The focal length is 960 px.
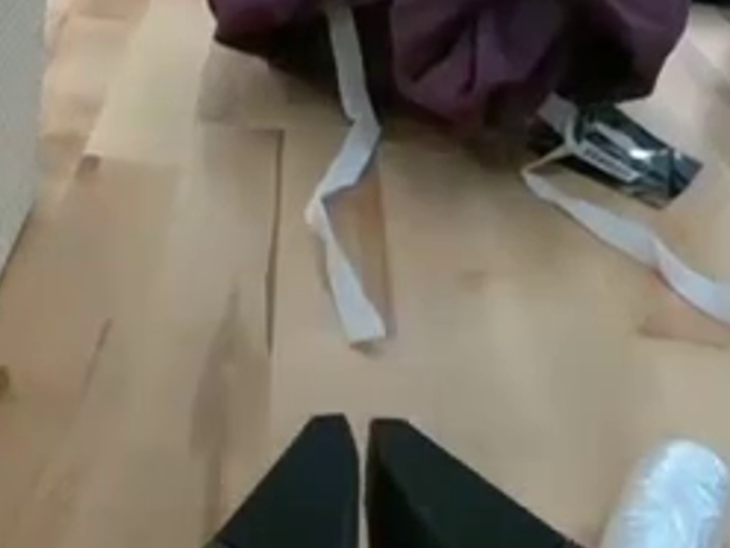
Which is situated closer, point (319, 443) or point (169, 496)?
point (319, 443)

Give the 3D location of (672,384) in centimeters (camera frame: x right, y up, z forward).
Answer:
(11.7, -4.2, 37.6)

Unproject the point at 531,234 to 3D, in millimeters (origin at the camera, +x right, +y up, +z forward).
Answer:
(78, 19, 463)

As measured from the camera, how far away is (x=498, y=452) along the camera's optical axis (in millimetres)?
327

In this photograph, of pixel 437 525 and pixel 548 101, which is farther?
pixel 548 101

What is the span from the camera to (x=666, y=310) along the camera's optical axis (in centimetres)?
42.4

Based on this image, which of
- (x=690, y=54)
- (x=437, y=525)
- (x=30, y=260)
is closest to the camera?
(x=437, y=525)

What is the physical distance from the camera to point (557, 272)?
436 mm

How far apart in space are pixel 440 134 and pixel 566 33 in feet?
0.279

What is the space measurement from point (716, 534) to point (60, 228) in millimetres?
278

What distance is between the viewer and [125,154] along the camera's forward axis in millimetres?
465

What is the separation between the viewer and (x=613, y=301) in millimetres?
422

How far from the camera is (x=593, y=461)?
330 mm

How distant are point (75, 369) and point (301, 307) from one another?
97 millimetres

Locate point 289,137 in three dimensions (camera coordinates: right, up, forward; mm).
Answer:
(-42, 73, 513)

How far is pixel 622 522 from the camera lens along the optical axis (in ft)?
0.891

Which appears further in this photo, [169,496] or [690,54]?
[690,54]

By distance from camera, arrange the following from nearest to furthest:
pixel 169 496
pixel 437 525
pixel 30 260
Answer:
pixel 437 525
pixel 169 496
pixel 30 260

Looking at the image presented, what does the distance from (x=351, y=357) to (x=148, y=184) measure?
0.496 ft

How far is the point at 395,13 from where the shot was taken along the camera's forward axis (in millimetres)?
500

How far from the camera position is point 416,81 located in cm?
50.2

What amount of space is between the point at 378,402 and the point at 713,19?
60.1 centimetres

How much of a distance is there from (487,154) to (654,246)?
10.8 cm
